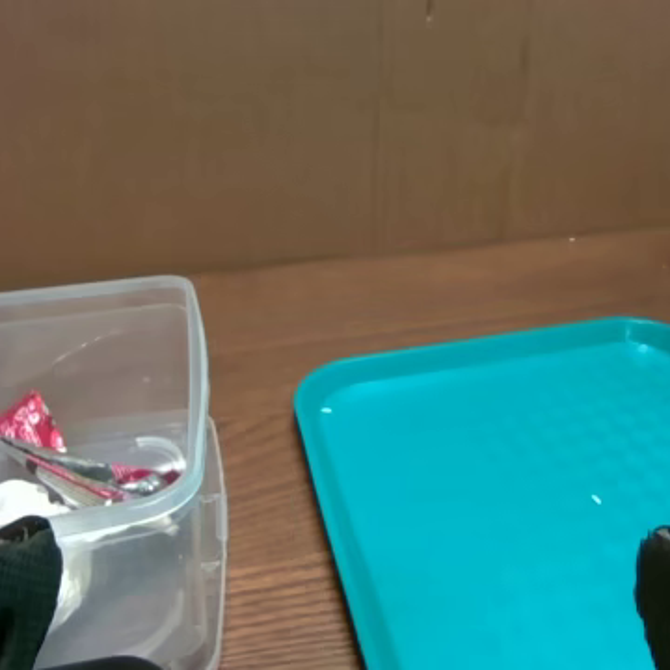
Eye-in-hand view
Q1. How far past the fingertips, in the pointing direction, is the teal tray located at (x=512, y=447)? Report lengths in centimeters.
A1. About 22.9 centimeters

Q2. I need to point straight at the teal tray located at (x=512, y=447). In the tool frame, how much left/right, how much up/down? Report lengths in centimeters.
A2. Right: 9.8 centimeters / down: 14.9 centimeters

